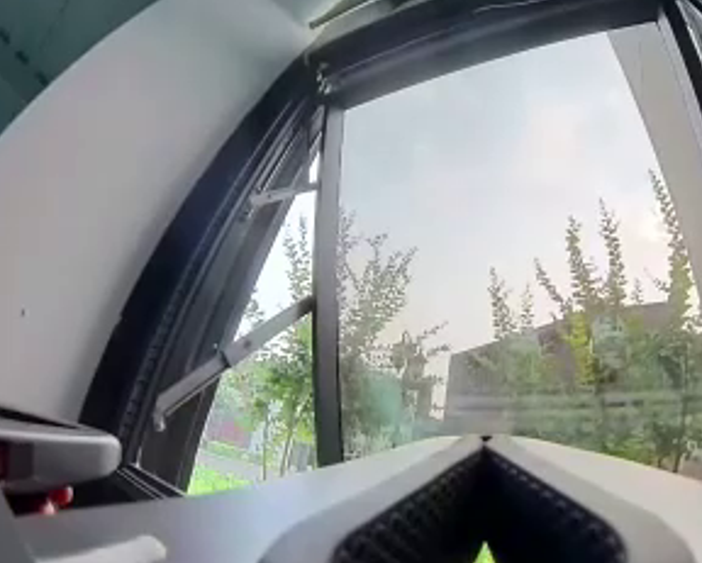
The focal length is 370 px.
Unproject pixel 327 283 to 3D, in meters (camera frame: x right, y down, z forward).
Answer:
(-0.042, 0.005, 0.701)

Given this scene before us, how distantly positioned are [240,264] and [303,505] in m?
0.556

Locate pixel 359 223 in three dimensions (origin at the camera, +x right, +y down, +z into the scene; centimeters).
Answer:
(1.3, -10.7, 69.5)

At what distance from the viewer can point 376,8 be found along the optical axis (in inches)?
26.45

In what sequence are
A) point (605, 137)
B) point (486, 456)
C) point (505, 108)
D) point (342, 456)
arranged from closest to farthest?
point (486, 456) → point (605, 137) → point (505, 108) → point (342, 456)

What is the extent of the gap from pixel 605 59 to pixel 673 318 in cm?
42.8

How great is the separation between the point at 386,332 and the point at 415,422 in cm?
15.5

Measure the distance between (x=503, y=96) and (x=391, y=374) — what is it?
508 mm

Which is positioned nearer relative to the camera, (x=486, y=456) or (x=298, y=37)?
(x=486, y=456)

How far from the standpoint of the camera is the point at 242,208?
588 mm

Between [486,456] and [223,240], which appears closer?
[486,456]

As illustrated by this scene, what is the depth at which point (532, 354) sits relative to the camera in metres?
0.474

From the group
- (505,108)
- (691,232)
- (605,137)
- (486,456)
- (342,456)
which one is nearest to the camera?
(486,456)

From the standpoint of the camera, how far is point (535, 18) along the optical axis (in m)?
0.469

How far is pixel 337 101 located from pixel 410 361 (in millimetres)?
548

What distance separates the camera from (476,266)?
0.542 m

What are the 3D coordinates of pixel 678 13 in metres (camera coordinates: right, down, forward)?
(0.439, -0.397, 0.316)

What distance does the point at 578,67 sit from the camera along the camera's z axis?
1.529 ft

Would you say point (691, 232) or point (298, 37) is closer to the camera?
point (691, 232)

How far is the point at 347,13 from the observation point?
0.702 m

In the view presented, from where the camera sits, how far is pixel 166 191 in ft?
1.709

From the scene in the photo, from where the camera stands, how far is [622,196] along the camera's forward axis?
0.412m

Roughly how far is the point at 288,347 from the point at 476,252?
35.3cm
